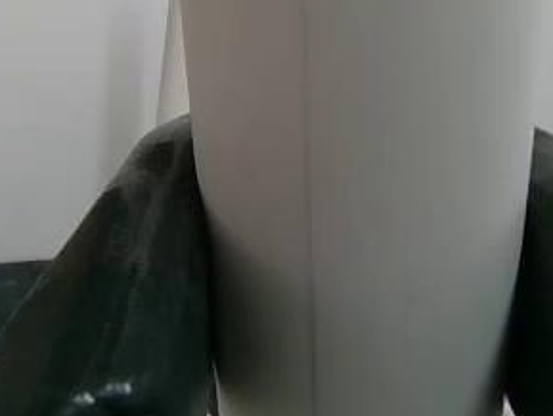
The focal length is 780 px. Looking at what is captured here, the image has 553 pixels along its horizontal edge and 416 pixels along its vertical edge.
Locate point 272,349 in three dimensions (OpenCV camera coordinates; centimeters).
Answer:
(0.0, 1.3, 7.6)

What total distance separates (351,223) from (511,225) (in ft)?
0.050

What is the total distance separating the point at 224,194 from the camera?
71 millimetres

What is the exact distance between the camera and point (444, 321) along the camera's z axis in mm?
70

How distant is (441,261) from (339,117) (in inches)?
0.61

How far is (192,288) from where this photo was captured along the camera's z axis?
0.070m

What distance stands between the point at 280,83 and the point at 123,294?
0.067 feet

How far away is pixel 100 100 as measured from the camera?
0.568 m

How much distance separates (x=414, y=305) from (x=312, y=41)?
0.025 metres

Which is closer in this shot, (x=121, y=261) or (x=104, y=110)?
(x=121, y=261)

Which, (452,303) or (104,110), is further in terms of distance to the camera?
(104,110)

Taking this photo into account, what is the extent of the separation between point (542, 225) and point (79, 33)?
516 millimetres

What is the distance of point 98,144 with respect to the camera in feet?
1.909

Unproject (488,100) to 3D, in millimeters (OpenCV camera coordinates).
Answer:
(17, -9, 63)

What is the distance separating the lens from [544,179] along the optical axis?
0.233 ft

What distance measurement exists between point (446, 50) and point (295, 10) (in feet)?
0.040

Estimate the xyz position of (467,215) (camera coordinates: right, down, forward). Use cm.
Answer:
(1.6, 0.1, 6.6)

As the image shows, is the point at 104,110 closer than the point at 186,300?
No

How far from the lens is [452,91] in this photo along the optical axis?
61 millimetres

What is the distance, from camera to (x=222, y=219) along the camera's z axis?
0.073m

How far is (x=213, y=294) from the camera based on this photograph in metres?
0.080
